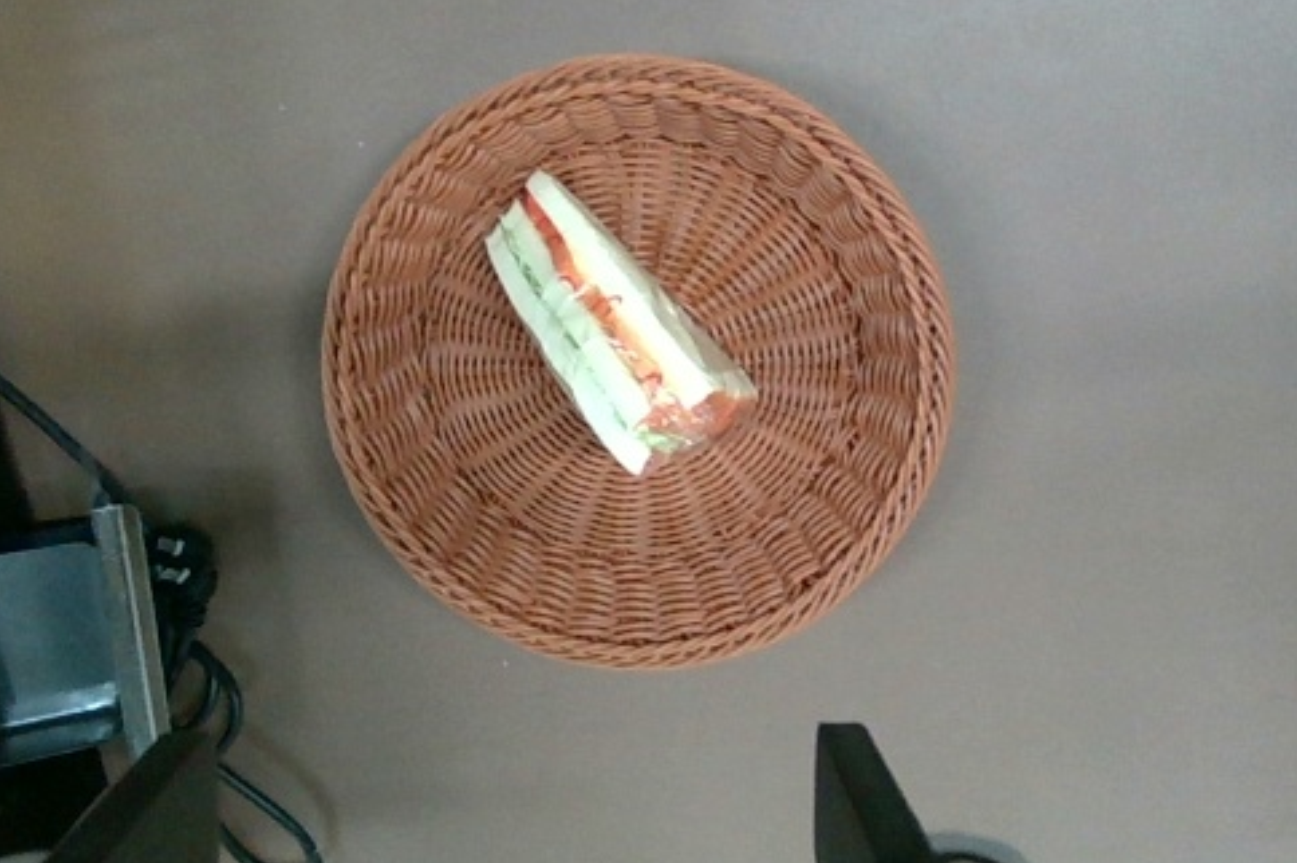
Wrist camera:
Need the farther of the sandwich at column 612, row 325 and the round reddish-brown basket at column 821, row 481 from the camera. round reddish-brown basket
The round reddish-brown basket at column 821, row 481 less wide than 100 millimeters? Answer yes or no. No
